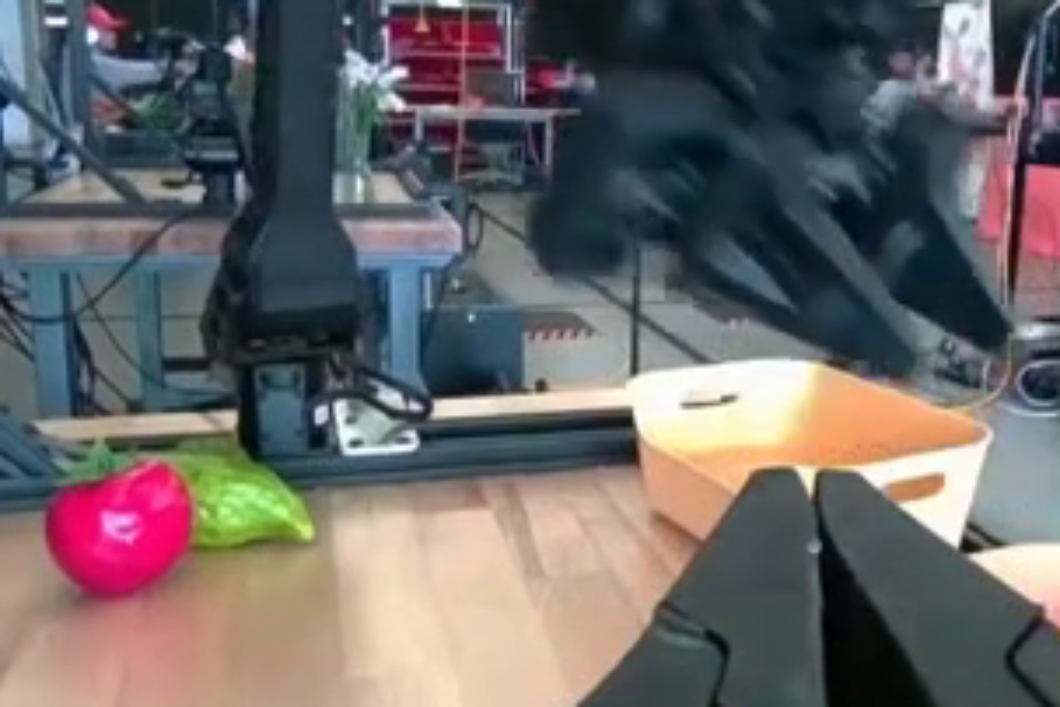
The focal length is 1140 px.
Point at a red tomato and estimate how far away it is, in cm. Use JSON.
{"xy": [120, 519], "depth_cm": 56.2}
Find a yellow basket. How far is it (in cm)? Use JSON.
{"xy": [757, 414], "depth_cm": 76.5}
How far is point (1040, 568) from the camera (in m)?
0.458
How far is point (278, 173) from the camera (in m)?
0.655
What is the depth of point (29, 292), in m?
2.013
